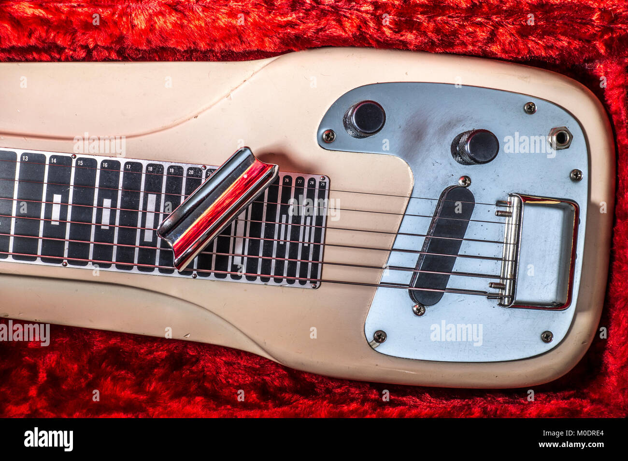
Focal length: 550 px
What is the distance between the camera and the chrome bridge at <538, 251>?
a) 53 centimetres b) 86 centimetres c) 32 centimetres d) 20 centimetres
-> c
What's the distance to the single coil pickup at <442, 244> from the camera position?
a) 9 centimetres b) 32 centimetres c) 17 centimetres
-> b
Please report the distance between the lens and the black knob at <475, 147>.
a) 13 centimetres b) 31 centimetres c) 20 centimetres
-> b
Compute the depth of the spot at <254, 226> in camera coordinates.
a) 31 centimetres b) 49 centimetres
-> a
